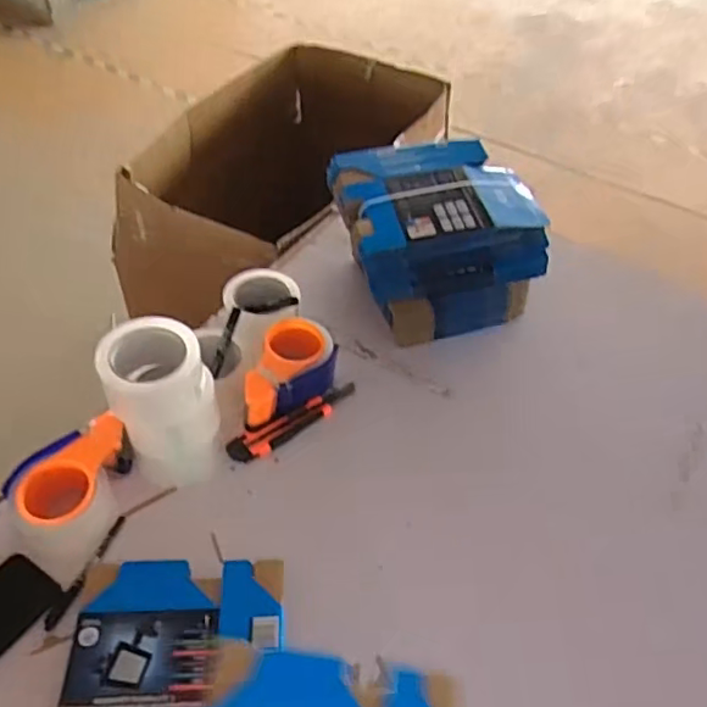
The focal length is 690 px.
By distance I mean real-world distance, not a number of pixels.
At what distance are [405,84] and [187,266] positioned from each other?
0.705 meters

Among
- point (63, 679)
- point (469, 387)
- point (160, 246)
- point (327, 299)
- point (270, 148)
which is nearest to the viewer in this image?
point (63, 679)

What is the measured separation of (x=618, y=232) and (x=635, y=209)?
97mm

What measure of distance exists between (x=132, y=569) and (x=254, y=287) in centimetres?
42.2

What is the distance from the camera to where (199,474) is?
841mm

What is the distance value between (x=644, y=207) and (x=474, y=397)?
152.4 cm

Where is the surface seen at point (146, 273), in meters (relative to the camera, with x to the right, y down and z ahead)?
(-0.380, -0.147, 1.275)

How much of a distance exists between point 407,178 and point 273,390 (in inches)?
13.49

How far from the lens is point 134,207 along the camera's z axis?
125.4 cm

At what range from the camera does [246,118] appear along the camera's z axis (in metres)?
1.727

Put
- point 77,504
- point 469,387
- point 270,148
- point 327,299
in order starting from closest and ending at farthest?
point 77,504
point 469,387
point 327,299
point 270,148

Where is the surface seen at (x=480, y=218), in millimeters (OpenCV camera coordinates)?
(164, -174, 889)

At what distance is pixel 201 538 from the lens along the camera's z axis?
2.585 ft

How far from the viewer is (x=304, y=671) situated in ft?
1.759

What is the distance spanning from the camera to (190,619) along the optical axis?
709 millimetres

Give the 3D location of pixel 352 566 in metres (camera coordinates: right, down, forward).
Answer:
(-0.001, 0.242, 0.785)

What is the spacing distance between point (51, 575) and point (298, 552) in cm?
26.3

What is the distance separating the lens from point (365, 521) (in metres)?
0.817

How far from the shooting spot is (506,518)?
834 mm

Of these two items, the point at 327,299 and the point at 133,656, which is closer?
the point at 133,656

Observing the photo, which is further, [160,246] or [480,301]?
[160,246]

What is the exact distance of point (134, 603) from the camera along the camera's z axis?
2.356ft

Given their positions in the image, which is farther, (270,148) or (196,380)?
(270,148)
